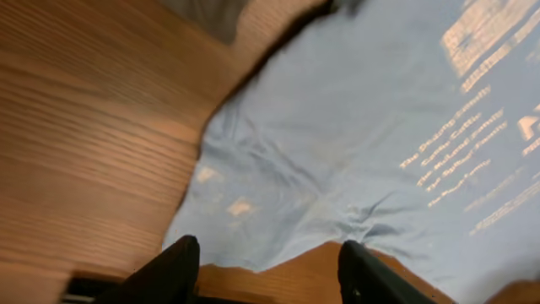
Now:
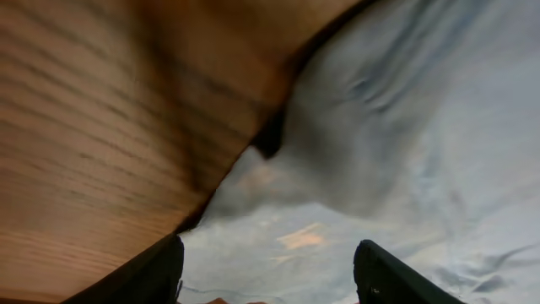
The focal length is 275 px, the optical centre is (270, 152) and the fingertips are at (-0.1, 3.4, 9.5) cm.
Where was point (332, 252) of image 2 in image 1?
[260, 215]
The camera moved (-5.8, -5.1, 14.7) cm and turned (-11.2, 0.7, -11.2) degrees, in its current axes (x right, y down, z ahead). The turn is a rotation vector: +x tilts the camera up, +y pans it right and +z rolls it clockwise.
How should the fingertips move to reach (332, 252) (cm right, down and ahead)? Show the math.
In image 1: (260, 215)
Lens distortion: small
Without the rotation = (260, 215) rotated by (11.2, -0.7, 11.2) degrees = (250, 157)
Parallax in y = 157 - 252 = -95 px
Pixels from centre = 157 - 152 = 5 px
Depth = (focal length * move down - pixels from centre * move ahead) / parallax = (275 * (-5.1) - 5 * 14.7) / (-95) = (-1402.5 - 73.5) / (-95) = -1476 / (-95) = 15.5 cm
Right of the camera = (x - centre x) * depth / focal length = (332 - 270) * 15.5 / 275 = 3.5 cm
Down from the camera = (y - centre y) * depth / focal length = (252 - 152) * 15.5 / 275 = 5.6 cm
From the fingertips = (right, down, depth) - fingertips = (3.5, 5.6, 15.5) - (-0.1, 3.4, 9.5) = (3.6, 2.2, 6.0) cm
Would closing now pinch that exact spot? no
